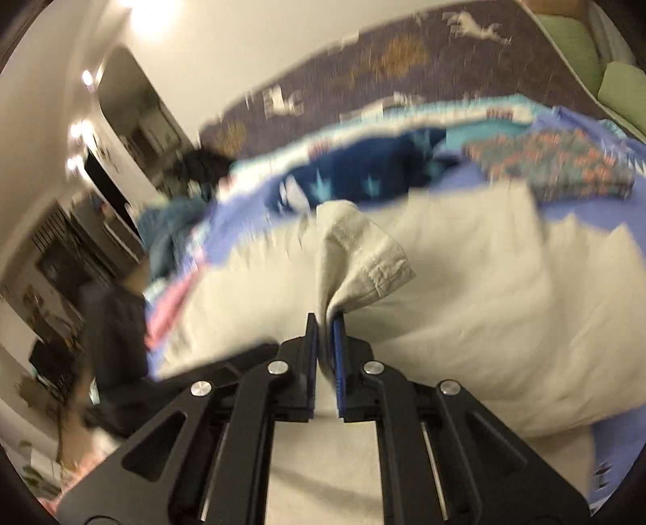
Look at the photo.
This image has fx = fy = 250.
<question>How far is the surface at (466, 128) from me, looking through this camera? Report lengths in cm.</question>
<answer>48.5cm</answer>
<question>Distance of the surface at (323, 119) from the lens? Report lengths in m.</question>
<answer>0.904m</answer>
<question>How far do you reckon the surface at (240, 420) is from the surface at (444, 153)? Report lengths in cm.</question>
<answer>45.0cm</answer>
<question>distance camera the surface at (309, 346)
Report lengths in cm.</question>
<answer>9.8cm</answer>
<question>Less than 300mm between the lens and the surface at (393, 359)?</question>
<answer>yes</answer>
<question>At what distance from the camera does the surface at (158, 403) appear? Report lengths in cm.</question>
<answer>10.0cm</answer>
